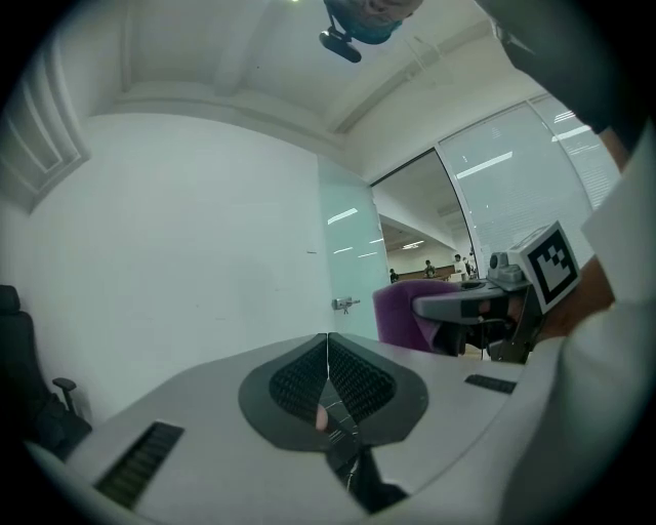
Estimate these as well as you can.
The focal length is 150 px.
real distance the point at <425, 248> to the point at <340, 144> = 305.9 cm
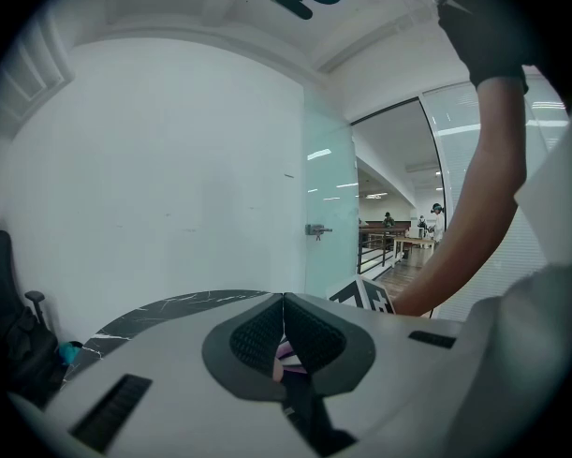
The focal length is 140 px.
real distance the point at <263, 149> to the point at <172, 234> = 77.1 cm
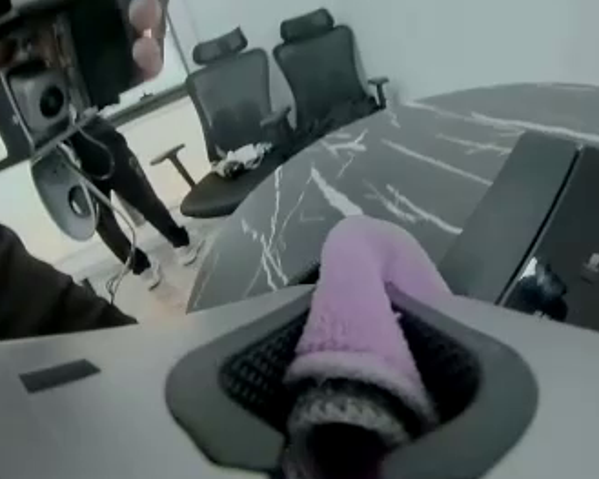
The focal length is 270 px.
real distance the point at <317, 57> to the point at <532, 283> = 171.5 cm
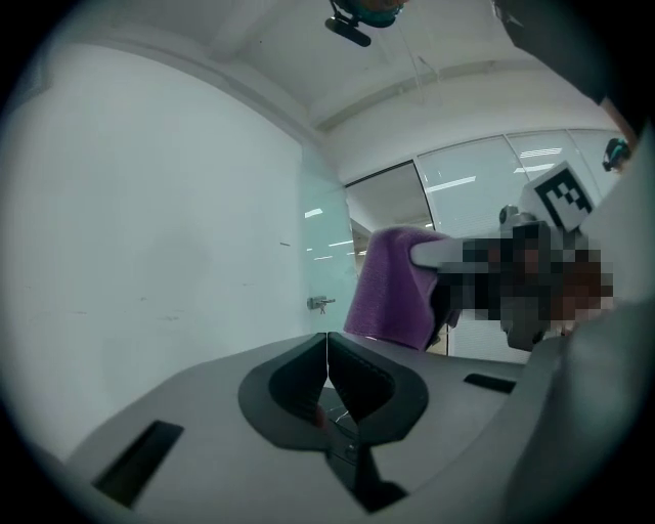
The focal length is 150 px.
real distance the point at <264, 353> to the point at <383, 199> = 264.2 cm
